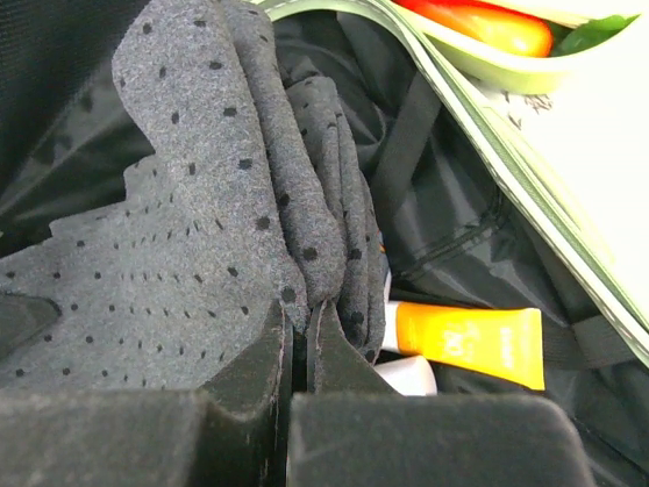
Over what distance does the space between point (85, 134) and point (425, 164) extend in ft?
0.777

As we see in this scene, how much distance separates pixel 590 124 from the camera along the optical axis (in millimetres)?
316

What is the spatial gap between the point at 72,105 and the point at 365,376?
0.337 metres

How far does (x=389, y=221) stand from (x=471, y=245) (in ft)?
0.178

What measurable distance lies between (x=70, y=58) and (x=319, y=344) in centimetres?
31.3

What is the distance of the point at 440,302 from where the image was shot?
0.290 meters

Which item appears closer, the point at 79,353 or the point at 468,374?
the point at 79,353

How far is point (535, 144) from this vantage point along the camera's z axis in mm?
326

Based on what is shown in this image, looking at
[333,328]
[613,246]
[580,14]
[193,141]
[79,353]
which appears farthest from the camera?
[613,246]

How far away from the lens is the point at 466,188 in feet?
0.952

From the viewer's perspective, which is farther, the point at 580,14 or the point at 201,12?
the point at 580,14

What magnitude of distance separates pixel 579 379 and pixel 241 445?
0.270 meters

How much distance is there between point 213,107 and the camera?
143mm

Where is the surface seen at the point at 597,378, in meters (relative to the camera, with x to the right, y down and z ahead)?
(0.151, 0.075, 0.248)

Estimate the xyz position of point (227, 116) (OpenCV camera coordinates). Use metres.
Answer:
(-0.030, -0.039, 0.141)

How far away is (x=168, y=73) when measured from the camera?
0.153 meters

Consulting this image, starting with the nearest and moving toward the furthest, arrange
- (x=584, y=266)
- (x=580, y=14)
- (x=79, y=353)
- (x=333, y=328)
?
(x=333, y=328) → (x=584, y=266) → (x=79, y=353) → (x=580, y=14)

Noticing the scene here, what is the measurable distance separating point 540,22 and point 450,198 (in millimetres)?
123

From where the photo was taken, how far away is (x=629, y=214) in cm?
29.7

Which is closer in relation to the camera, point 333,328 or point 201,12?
point 333,328

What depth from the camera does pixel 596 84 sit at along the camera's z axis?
12.60 inches

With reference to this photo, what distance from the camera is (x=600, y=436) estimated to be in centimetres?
25.1

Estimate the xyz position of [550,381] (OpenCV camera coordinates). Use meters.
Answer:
(0.134, 0.082, 0.267)
